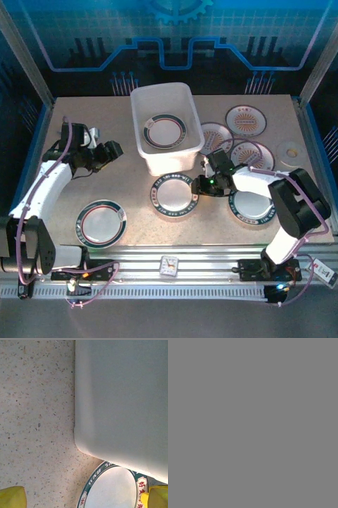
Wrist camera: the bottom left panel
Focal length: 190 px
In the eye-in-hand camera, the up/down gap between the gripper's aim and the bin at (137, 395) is 2.1 cm up.
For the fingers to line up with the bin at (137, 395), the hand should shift 4.6 cm to the right.
